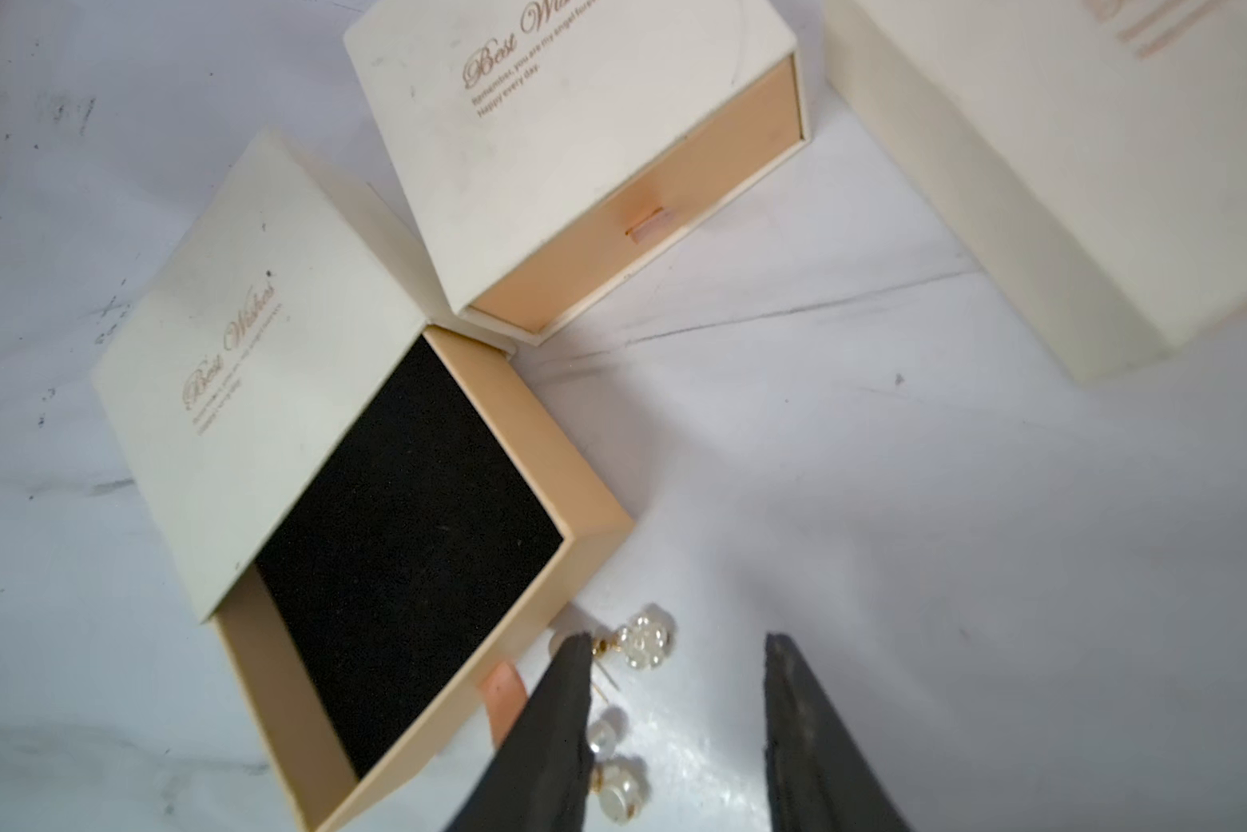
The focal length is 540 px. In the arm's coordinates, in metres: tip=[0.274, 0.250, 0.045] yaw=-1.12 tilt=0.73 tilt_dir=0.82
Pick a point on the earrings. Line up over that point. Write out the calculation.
Earrings: pixel (644, 641)
Going straight down, the gripper lands at: (722, 630)
Offset right in the image: about -0.020 m
Offset up in the image: about -0.004 m
Image right, in the arm's axes = (cos(yaw), sin(yaw)) = (cos(-1.12), sin(-1.12)) = (0.436, -0.900)
Image up, in the arm's axes = (-sin(yaw), cos(yaw)) = (0.900, 0.436)
Move = offset right * image right + offset up * image up = -0.020 * (0.436, -0.900) + (-0.004) * (0.900, 0.436) = (-0.012, 0.016) m
New position = tip + move = (0.274, 0.250) + (-0.012, 0.016) = (0.262, 0.266) m
Distance to move = sqrt((-0.012)^2 + 0.016^2) = 0.02000 m
Lined up before the move (within 0.02 m)? 0.02000 >= 0.02, so no
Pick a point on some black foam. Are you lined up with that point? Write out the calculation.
Black foam: pixel (405, 528)
Going straight down, the gripper lands at: (722, 630)
Offset right in the image: about -0.080 m
Offset up in the image: about 0.020 m
Image right, in the arm's axes = (cos(yaw), sin(yaw)) = (cos(-1.12), sin(-1.12)) = (0.436, -0.900)
Image up, in the arm's axes = (-sin(yaw), cos(yaw)) = (0.900, 0.436)
Move = offset right * image right + offset up * image up = -0.080 * (0.436, -0.900) + 0.020 * (0.900, 0.436) = (-0.017, 0.081) m
New position = tip + move = (0.274, 0.250) + (-0.017, 0.081) = (0.257, 0.331) m
Distance to move = sqrt((-0.017)^2 + 0.081^2) = 0.083 m
Lined up (within 0.02 m)? 0.083 >= 0.02, so no
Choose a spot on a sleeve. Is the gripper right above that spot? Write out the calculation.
Sleeve: pixel (255, 372)
Going straight down, the gripper lands at: (722, 630)
Offset right in the image: about -0.116 m
Offset up in the image: about 0.057 m
Image right, in the arm's axes = (cos(yaw), sin(yaw)) = (cos(-1.12), sin(-1.12)) = (0.436, -0.900)
Image up, in the arm's axes = (-sin(yaw), cos(yaw)) = (0.900, 0.436)
Move = offset right * image right + offset up * image up = -0.116 * (0.436, -0.900) + 0.057 * (0.900, 0.436) = (0.001, 0.129) m
New position = tip + move = (0.274, 0.250) + (0.001, 0.129) = (0.275, 0.379) m
Distance to move = sqrt(0.001^2 + 0.129^2) = 0.129 m
Lined up (within 0.02 m)? 0.129 >= 0.02, so no
